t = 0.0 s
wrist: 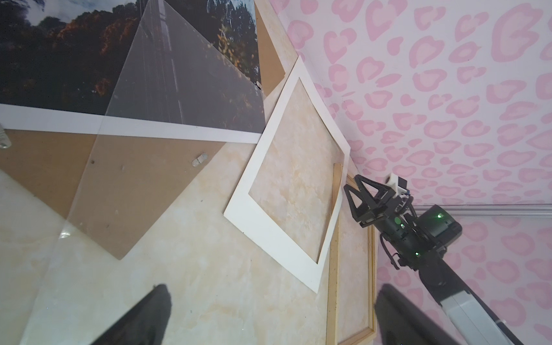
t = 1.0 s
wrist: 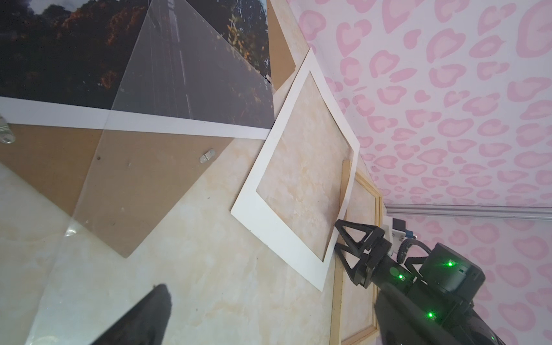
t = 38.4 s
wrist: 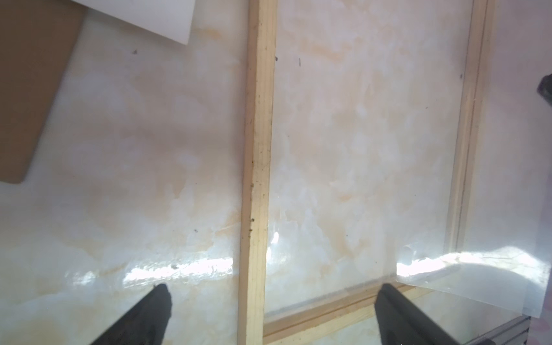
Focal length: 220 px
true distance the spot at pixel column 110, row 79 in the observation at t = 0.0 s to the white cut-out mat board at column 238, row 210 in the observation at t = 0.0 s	0.20 metres
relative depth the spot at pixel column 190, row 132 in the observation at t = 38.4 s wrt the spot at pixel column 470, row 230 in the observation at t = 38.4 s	-0.20 metres
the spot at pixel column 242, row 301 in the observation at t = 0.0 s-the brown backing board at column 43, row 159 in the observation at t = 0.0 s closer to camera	the brown backing board at column 43, row 159 in the observation at t = 0.0 s
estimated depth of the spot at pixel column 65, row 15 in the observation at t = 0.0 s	0.18 metres
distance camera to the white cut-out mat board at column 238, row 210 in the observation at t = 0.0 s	0.32 metres
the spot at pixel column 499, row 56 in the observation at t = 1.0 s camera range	0.44 metres
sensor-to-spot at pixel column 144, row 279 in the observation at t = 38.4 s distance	0.15 metres
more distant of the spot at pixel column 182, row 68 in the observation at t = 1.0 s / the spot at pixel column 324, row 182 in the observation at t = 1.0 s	the spot at pixel column 324, row 182 in the observation at t = 1.0 s
